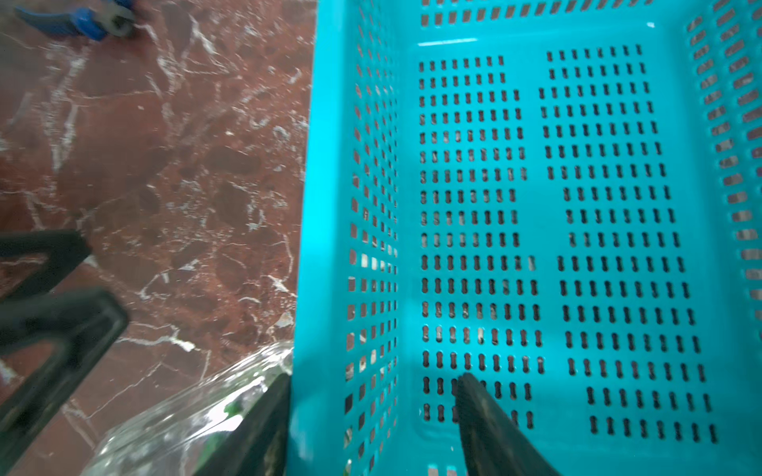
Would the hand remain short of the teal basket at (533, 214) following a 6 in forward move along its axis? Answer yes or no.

No

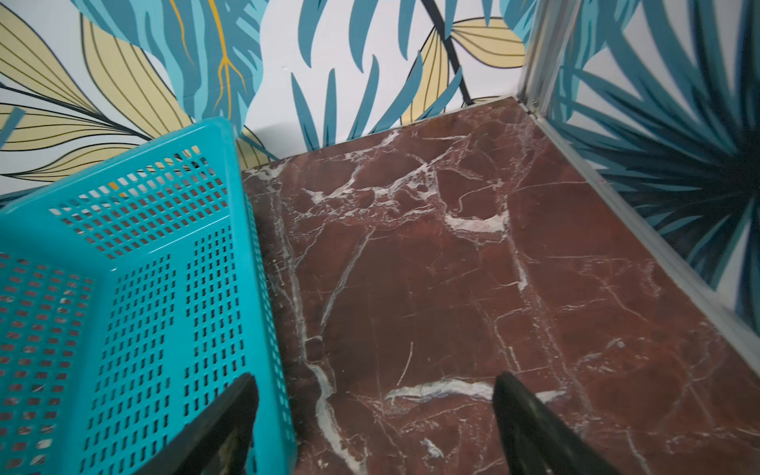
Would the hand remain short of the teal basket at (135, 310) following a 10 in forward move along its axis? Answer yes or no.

No

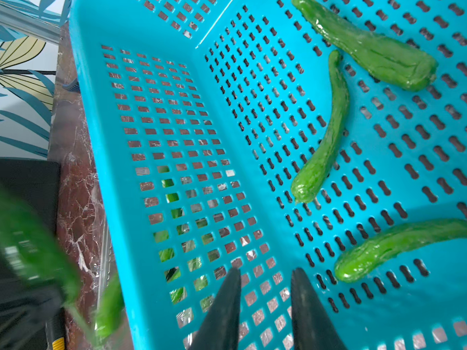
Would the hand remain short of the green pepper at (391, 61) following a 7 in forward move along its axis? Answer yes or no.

No

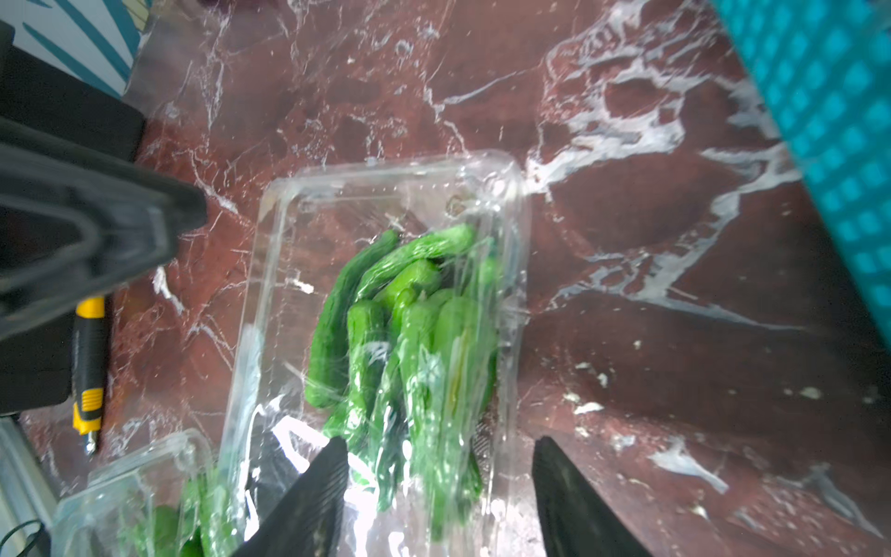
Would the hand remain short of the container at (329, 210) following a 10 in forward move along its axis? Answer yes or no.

No

